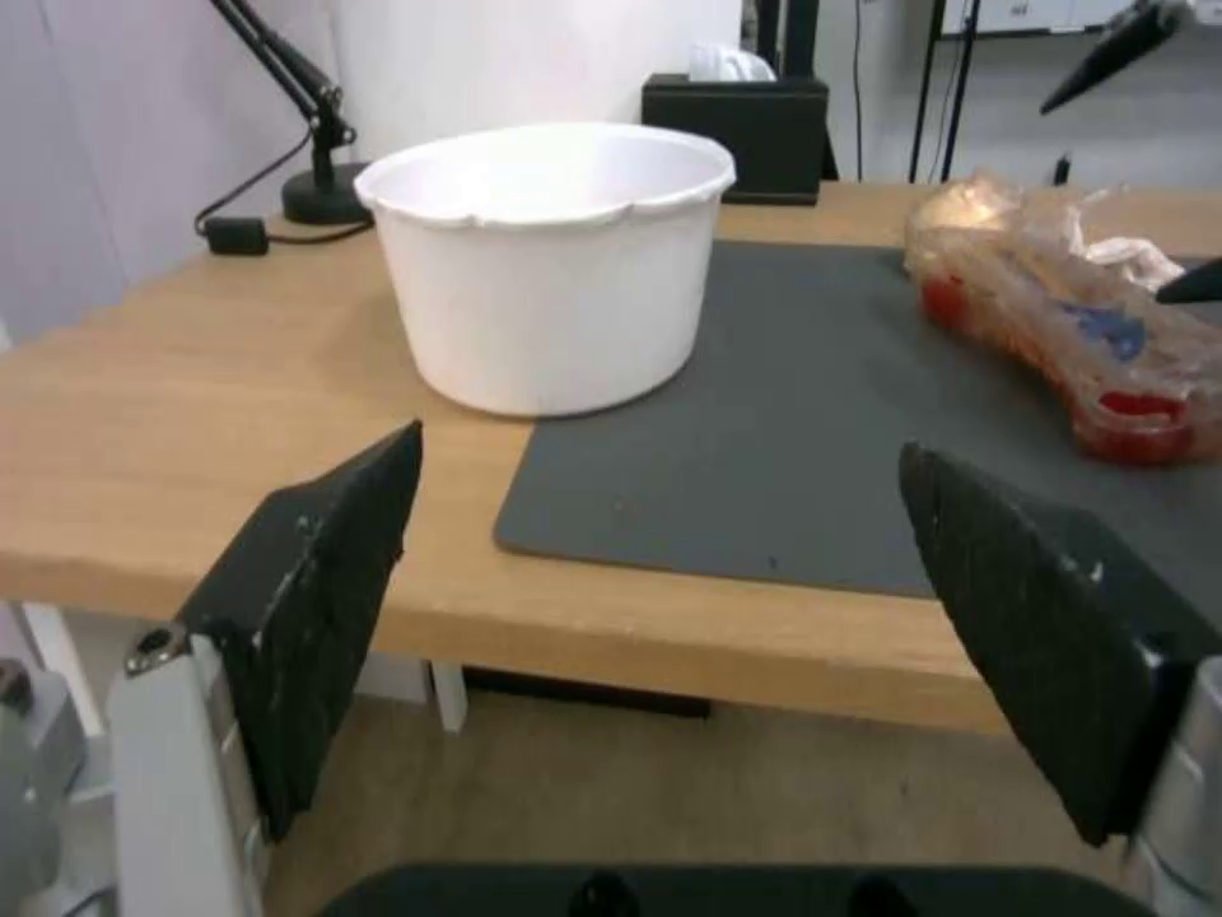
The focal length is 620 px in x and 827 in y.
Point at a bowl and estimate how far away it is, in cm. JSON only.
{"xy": [549, 254], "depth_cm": 30.3}
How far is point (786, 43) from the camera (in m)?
0.865
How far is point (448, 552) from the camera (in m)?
0.280
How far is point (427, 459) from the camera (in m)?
0.333
